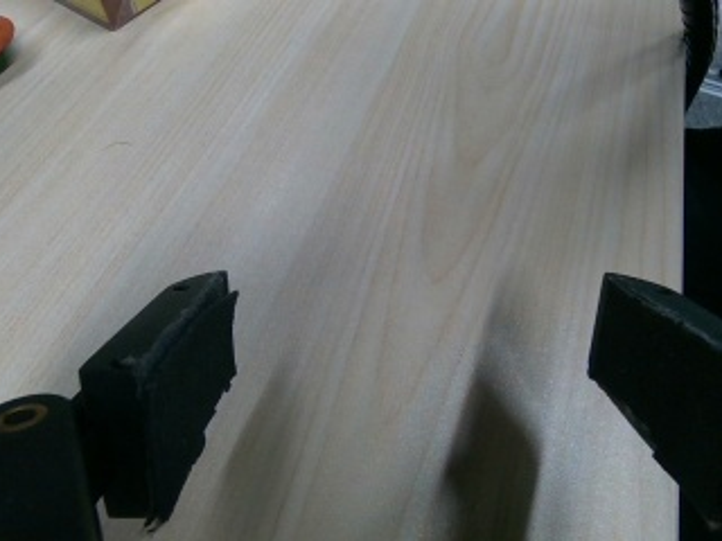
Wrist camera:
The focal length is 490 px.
[request] From the viewpoint of this shot, is the spot at <161, 413> under 3 centimetres away? (yes/no)
[reply] no
[request] Distance of the spot at <472, 285> from the lens in cm? No need to be exact. Number only.
[reply] 13
[request] Answer this for the image: the spot at <400, 66> closer to the camera than the spot at <696, 285>? (yes/no)
[reply] yes
[request] Depth ordering question: the spot at <515, 433> in front of the spot at <479, 129> relative to the camera? (yes/no)
[reply] yes
[request] Quick one: depth of the spot at <538, 458> in cm? No need to be exact. Number only.
[reply] 11
